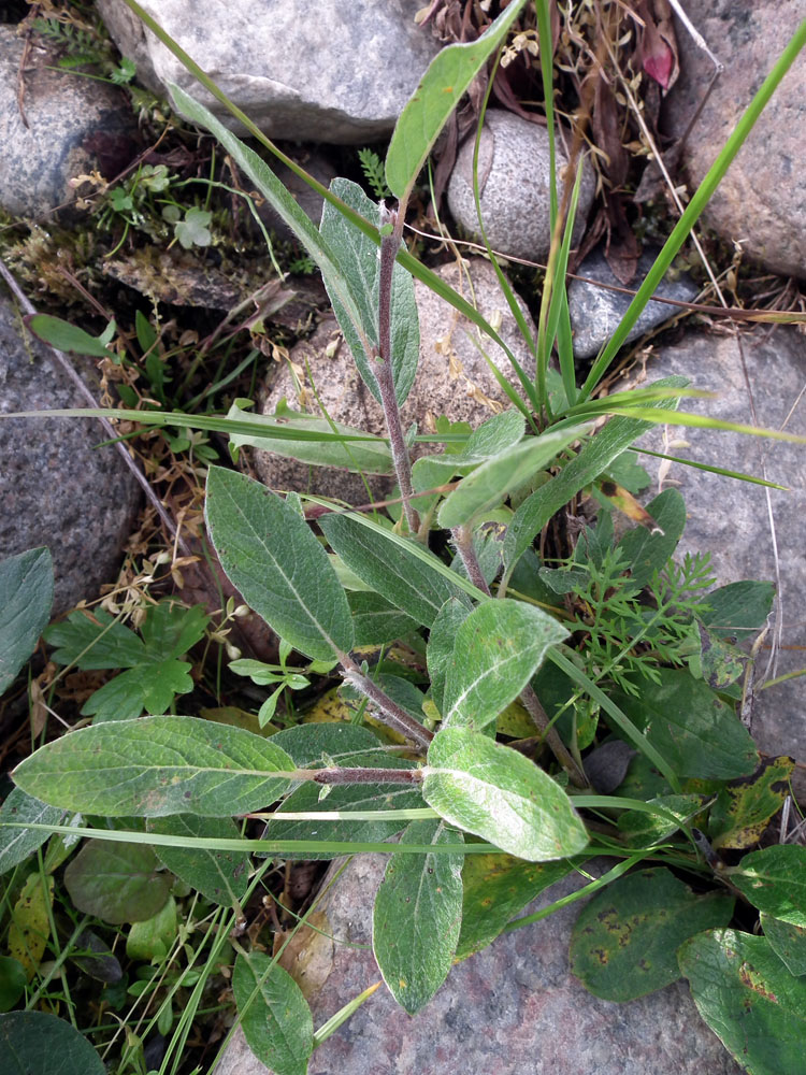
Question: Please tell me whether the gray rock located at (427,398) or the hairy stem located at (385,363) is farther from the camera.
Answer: the gray rock

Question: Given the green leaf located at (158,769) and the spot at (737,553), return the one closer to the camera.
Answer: the green leaf located at (158,769)

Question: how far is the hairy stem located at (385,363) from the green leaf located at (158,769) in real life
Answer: about 11 cm

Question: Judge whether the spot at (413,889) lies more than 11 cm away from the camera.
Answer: yes

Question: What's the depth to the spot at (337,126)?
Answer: about 36 cm

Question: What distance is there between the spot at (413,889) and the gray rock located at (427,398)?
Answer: about 17 cm

